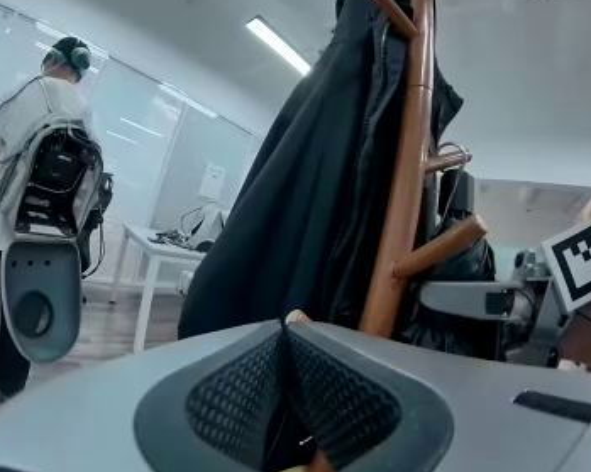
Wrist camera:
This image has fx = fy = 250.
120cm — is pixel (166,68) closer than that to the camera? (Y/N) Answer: N
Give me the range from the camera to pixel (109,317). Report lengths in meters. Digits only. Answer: 1.885
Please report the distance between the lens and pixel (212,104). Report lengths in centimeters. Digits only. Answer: 303.9
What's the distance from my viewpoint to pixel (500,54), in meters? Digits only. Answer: 2.221
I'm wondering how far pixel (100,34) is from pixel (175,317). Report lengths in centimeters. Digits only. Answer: 316.8
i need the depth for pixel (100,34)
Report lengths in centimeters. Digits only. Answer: 183.3
